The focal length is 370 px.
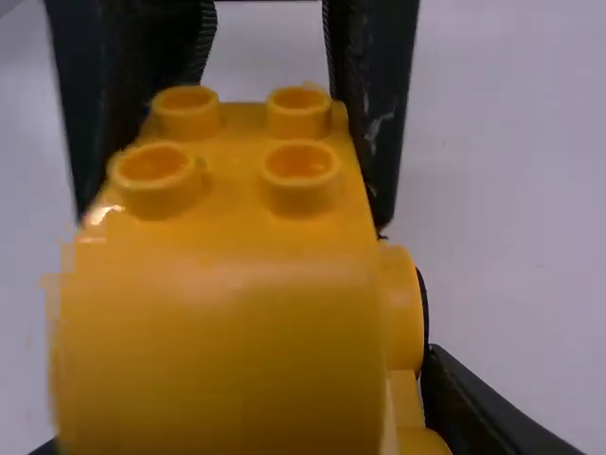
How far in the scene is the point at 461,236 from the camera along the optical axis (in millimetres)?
141

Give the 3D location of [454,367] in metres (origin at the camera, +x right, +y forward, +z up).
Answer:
(0.029, 0.072, -0.027)

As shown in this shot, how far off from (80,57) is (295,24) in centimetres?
28.1

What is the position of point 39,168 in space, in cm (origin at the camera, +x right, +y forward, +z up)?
(-12.6, 17.5, 3.0)

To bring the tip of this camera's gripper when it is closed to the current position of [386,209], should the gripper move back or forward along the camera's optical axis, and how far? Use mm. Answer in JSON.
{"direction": "back", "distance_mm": 39}

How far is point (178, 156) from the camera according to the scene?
0.045 meters

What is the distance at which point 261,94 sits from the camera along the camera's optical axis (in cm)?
21.7

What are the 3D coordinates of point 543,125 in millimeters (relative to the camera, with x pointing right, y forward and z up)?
(123, 189, 55)

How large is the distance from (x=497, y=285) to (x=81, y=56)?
0.130 metres

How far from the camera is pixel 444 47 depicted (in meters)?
0.254

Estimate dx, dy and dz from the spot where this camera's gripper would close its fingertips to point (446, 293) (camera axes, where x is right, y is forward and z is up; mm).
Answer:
(47, 30, 14)

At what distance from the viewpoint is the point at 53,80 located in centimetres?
23.5

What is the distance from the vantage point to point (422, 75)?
228 millimetres

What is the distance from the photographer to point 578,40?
25.8 centimetres

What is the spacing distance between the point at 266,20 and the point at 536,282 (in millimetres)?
274

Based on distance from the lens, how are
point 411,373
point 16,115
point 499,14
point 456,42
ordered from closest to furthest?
point 411,373 → point 16,115 → point 456,42 → point 499,14

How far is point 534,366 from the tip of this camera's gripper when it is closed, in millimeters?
68

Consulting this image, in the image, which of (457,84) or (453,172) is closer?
(453,172)

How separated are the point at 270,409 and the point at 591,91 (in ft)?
0.856

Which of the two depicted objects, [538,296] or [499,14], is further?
[499,14]

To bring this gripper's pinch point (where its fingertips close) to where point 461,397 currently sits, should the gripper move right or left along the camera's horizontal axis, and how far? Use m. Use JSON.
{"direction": "right", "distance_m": 0.026}

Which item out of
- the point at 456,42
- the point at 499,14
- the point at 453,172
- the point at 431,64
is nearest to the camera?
the point at 453,172

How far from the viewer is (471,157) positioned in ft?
0.568

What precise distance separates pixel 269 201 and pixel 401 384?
0.171 ft

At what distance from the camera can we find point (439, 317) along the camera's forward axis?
0.119 m

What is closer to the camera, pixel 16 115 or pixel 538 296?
pixel 538 296

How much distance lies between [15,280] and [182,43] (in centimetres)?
11.0
